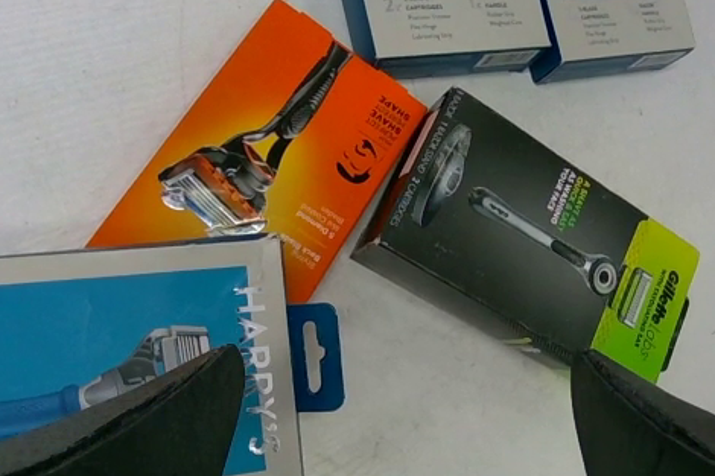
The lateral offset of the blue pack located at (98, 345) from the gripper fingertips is 13.0 centimeters to the left.
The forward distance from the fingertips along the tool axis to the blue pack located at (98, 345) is 5.1 centimeters.
